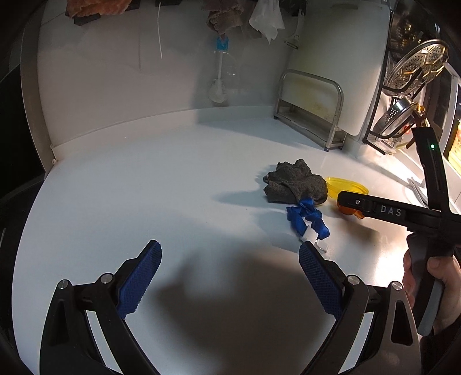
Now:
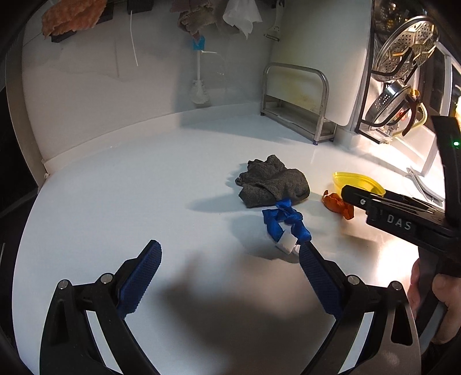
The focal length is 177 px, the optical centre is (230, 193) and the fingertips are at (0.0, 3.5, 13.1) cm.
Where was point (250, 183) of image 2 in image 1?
[276, 181]
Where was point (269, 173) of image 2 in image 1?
[295, 175]
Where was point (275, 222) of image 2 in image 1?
[300, 218]
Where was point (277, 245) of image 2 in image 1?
[301, 239]
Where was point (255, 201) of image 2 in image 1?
[277, 197]
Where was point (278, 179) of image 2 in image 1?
[301, 182]
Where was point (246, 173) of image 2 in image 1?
[274, 172]
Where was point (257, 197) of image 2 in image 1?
[279, 194]
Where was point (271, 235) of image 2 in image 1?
[296, 229]
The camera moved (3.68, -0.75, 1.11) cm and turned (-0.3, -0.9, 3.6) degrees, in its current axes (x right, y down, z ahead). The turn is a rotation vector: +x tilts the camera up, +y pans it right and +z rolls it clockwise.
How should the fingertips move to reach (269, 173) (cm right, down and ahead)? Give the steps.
In image 1: (295, 175)
Lens distortion: too large to triangulate
Depth ≈ 23.9 cm
Right of the camera = (x − centre x) × depth ÷ focal length = (269 − 230) × 23.9 ÷ 177 = 5.3 cm
Down from the camera = (y − centre y) × depth ÷ focal length = (173 − 193) × 23.9 ÷ 177 = -2.7 cm
From the fingertips = (right, down, depth) − fingertips = (5.3, -2.7, 23.9) − (0.0, 3.5, 13.1) = (5.3, -6.2, 10.8) cm
Would closing now pinch that exact spot? no
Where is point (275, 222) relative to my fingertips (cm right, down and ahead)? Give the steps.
In image 1: (300, 218)
Lens distortion: too large to triangulate
Depth ≈ 17.5 cm
Right of the camera ≈ 4.6 cm
Down from the camera ≈ 3.0 cm
From the fingertips = (right, down, depth) − fingertips = (4.6, 3.0, 17.5) − (0.0, 3.5, 13.1) = (4.6, -0.5, 4.4) cm
Would closing now pinch that exact spot? no
